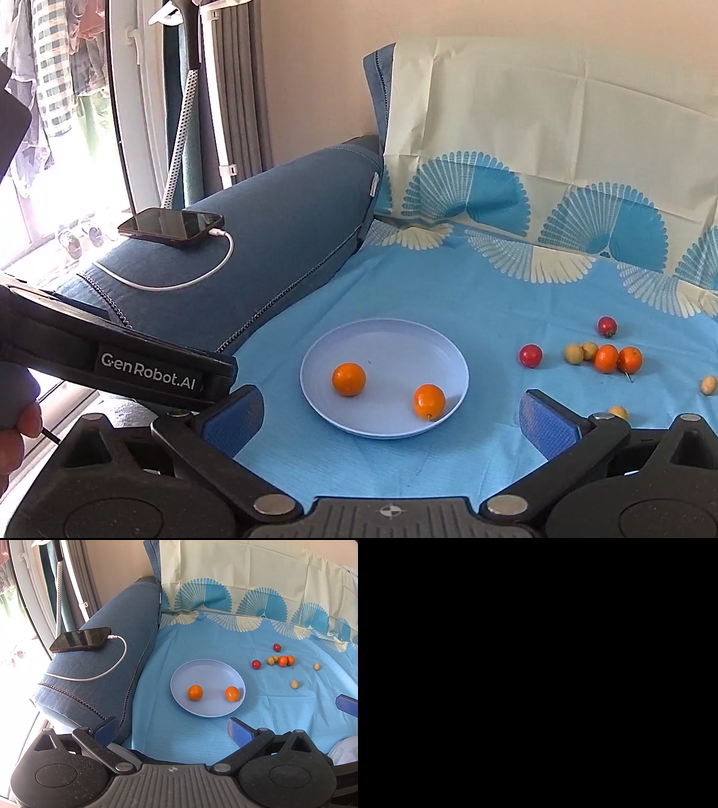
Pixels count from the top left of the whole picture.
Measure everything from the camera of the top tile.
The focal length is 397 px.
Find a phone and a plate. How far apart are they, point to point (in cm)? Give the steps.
Phone: at (173, 226), depth ~ 44.9 cm
Plate: at (386, 332), depth ~ 52.9 cm
Gap across the image ~ 30.8 cm
Depth gap = 52.9 - 44.9 = 8.0 cm
Straight-line distance = sqrt(gap across the image**2 + depth gap**2) = sqrt(30.8**2 + 8.0**2) = 31.8 cm
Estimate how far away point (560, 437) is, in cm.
9.9
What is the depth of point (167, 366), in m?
0.121
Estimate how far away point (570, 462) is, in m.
0.070
